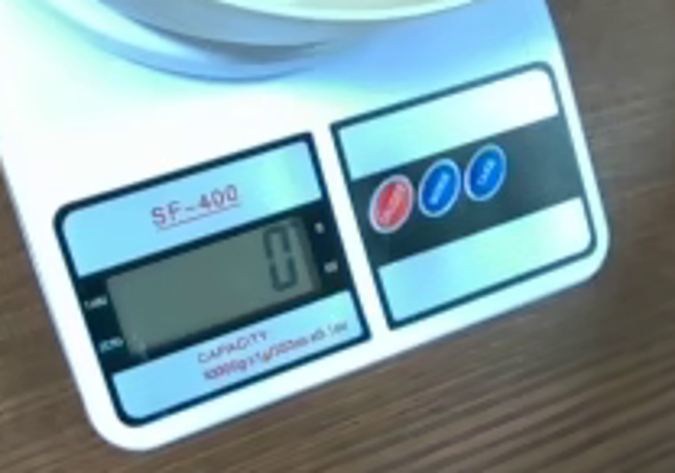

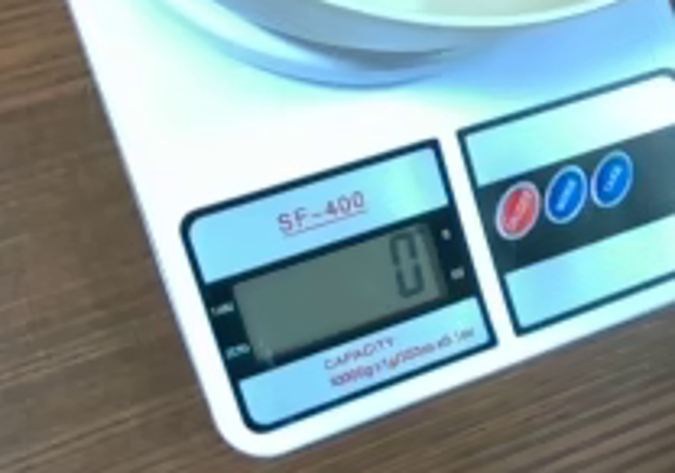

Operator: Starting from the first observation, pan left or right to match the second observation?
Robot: left
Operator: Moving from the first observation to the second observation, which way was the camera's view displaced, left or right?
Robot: left
